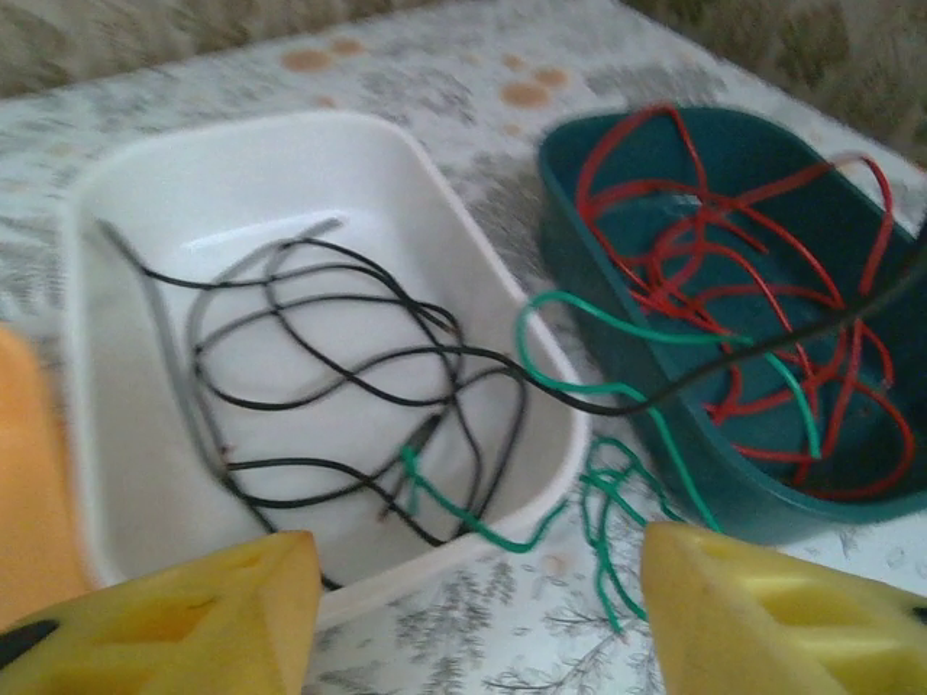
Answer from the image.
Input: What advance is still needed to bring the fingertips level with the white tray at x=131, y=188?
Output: ~21 centimeters
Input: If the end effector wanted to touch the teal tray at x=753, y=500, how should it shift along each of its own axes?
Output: right 10 centimeters, down 6 centimeters and forward 8 centimeters
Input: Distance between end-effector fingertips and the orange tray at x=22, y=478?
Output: ~23 centimeters
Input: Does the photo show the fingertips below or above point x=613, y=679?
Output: above
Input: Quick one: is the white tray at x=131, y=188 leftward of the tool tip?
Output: yes
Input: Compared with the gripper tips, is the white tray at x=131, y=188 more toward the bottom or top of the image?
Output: top
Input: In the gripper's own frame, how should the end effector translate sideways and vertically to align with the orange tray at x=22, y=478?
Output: left 18 centimeters and down 7 centimeters
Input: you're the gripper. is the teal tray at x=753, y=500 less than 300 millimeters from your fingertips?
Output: yes
